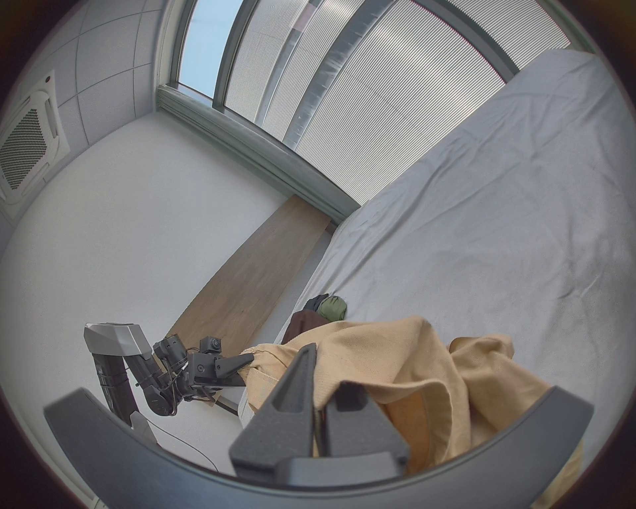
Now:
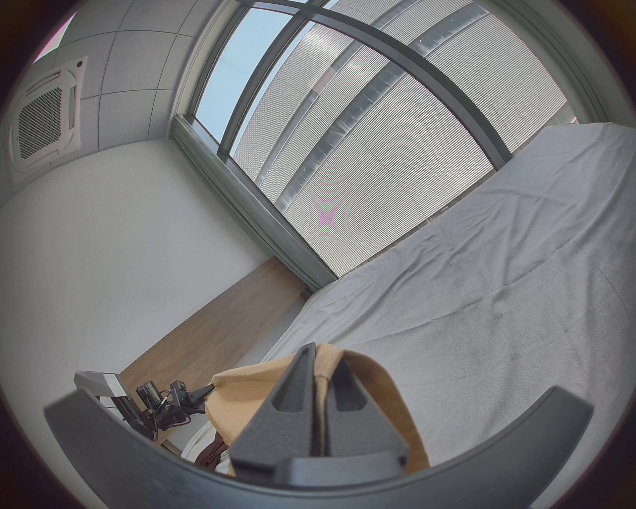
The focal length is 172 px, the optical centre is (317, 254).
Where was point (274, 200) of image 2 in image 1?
[281, 141]
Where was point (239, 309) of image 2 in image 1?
[271, 248]
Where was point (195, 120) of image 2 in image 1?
[180, 85]
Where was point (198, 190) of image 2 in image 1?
[201, 148]
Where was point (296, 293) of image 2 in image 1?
[322, 227]
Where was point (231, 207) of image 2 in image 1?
[240, 155]
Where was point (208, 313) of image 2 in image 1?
[240, 257]
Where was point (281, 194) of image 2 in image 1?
[290, 129]
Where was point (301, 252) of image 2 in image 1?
[322, 183]
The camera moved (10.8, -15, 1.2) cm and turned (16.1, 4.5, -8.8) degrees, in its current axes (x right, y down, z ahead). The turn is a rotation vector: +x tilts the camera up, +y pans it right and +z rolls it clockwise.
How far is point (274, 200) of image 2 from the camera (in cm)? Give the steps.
In image 1: (281, 141)
Lens distortion: too large to triangulate
Depth: about 137.8 cm
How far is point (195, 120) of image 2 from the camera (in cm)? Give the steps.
In image 1: (180, 85)
Lens distortion: too large to triangulate
Depth: about 143.1 cm
